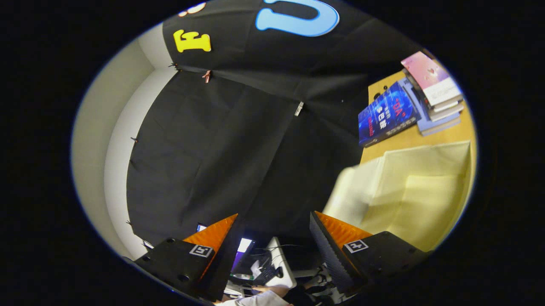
Along the viewing direction, how far away is the blue book @ (385, 114)?
I'd say 0.323 metres.

What depth would a depth sensor at the camera report for the spot at pixel (212, 149)?
Close to 0.834 metres.

Estimate depth: the spot at pixel (213, 96).
The depth is 0.849 metres.

Estimate depth: the spot at pixel (387, 123).
0.316 metres.

Where along the depth axis is the spot at pixel (209, 78), counting from the camera?
Its depth is about 0.840 metres.

How far is the blue book @ (385, 114) from the spot at pixel (387, 123)?
It comes to 0.040 metres.

Looking at this photo, what's the depth of the spot at pixel (286, 155)?
Around 0.860 metres.

Depth estimate for the spot at pixel (215, 145), please.
Depth: 0.838 metres.

